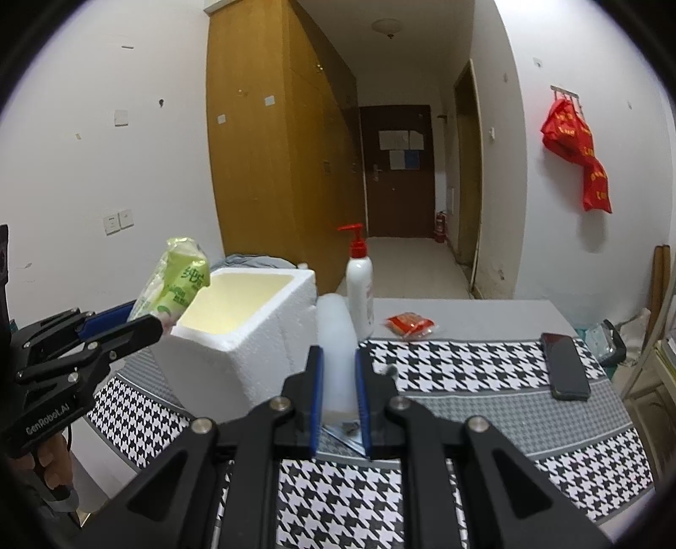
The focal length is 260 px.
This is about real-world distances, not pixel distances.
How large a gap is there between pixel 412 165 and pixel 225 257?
2.977 meters

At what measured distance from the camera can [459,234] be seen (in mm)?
2624

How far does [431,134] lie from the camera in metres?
3.106

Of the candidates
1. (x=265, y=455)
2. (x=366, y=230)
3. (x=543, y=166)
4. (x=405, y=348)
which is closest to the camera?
(x=265, y=455)

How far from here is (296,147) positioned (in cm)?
139.0

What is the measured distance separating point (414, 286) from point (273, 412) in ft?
7.888

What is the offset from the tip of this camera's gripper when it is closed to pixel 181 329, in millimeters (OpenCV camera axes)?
(-157, 5, 91)

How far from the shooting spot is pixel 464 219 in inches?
99.39

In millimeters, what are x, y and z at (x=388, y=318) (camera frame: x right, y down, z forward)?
(100, 63, 514)

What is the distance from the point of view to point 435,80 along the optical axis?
2683 millimetres

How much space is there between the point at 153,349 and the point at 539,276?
1610 millimetres

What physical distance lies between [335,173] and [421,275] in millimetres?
1334

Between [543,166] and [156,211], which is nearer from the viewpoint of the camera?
[543,166]

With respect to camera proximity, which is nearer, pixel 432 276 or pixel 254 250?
pixel 254 250

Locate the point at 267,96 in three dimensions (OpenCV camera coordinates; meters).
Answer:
(-0.417, -1.114, 1.170)

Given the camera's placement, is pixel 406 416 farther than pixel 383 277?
No

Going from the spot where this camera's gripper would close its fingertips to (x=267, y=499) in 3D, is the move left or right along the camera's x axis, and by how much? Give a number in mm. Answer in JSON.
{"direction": "left", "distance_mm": 18}

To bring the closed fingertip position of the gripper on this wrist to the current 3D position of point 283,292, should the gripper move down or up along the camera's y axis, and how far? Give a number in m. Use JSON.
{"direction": "up", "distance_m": 0.031}

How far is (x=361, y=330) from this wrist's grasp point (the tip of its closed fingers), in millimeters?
318

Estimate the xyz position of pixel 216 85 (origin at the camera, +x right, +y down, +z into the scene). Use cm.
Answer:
(-81.1, -133.7, 117.0)

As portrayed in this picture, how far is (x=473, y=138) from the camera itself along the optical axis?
2.068 meters

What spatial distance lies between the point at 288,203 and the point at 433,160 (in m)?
2.831

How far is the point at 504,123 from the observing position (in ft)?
3.514

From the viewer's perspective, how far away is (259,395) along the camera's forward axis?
224 millimetres

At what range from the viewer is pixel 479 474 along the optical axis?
0.047m

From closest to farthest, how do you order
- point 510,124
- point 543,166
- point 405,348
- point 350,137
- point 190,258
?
1. point 190,258
2. point 405,348
3. point 543,166
4. point 510,124
5. point 350,137

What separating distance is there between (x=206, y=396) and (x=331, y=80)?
8.759 ft
